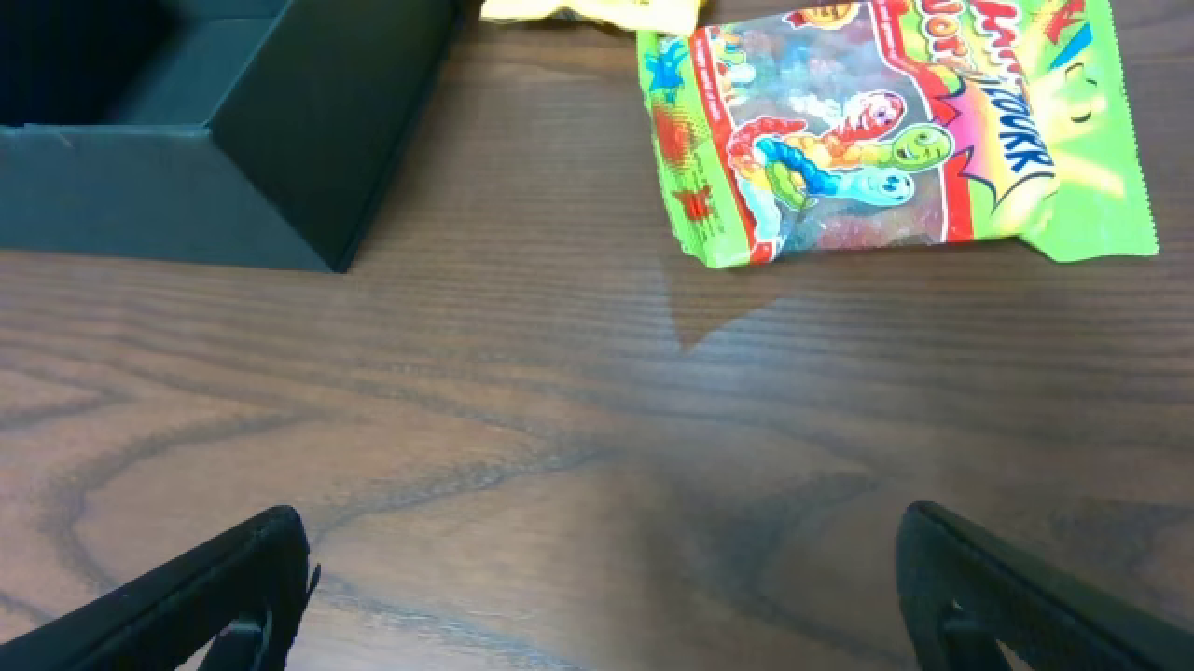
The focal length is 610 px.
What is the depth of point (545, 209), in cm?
25.0
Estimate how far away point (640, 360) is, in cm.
21.0
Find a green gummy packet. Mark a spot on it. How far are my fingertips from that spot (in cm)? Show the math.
Where the fingertips would meet: pixel (590, 554), depth ≈ 9.5 cm
Green gummy packet: pixel (896, 131), depth ≈ 20.8 cm
Forward = object depth − fingertip depth = 20.8 − 9.5 = 11.3 cm
Right of the fingertips ≈ 10.6 cm
Down from the fingertips ≈ -10.4 cm
Distance = √(forward² + right² + down²) = √(11.3² + 10.6² + (-10.4)²) = 18.7 cm
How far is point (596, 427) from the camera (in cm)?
20.0
